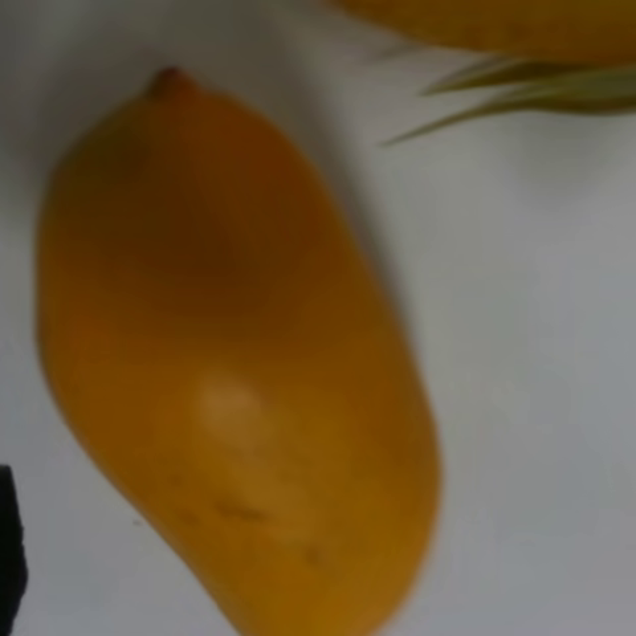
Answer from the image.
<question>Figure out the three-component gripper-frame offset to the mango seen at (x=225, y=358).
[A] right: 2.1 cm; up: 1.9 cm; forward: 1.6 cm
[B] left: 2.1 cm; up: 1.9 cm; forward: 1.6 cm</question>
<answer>B</answer>
